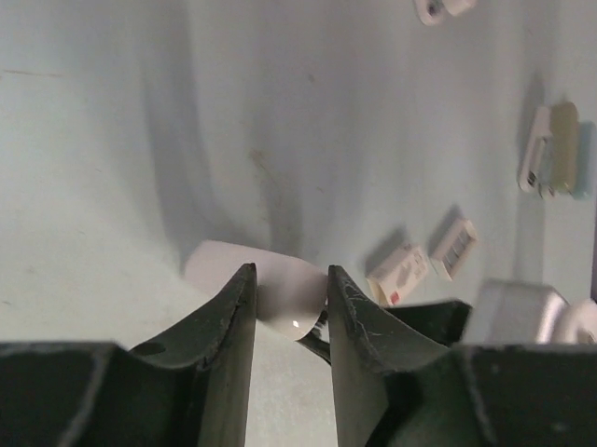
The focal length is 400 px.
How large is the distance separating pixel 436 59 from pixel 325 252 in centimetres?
20.4

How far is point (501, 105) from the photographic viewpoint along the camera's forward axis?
42.6cm

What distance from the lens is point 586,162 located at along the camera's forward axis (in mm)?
471

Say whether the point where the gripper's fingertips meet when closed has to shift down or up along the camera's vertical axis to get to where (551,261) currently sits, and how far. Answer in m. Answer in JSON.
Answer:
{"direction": "down", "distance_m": 0.034}

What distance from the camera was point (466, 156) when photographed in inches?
15.66

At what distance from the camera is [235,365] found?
0.081m

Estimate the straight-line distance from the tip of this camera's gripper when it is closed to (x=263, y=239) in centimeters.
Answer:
11.9

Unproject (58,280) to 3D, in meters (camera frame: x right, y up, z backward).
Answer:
(-0.119, -0.028, -0.198)

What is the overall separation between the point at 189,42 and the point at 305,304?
6.46 inches

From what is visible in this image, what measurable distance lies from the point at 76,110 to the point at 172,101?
1.90 inches

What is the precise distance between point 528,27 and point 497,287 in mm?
436

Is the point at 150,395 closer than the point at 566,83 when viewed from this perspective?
Yes

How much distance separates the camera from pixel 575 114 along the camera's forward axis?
1.486ft

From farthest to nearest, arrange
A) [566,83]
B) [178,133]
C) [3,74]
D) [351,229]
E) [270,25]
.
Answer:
[566,83] → [351,229] → [270,25] → [178,133] → [3,74]

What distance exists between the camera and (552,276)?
551 millimetres

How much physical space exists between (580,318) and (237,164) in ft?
0.624

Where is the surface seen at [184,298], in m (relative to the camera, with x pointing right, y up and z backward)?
(-0.068, -0.045, -0.238)

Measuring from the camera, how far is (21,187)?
18.5cm

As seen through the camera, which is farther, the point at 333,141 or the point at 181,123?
the point at 333,141

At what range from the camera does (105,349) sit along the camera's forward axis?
0.035 metres

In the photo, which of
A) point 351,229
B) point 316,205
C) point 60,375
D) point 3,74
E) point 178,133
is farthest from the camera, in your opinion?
point 351,229

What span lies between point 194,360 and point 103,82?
0.185 meters

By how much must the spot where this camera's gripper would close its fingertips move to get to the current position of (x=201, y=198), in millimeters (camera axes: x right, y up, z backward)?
(-56, 33, -88)

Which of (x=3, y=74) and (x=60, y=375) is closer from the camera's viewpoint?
(x=60, y=375)

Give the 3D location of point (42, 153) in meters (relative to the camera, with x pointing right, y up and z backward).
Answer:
(-0.121, 0.033, -0.188)

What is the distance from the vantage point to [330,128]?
0.291 meters

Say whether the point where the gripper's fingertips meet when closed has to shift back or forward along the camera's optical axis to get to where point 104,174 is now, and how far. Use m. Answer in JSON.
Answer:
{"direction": "forward", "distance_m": 0.056}
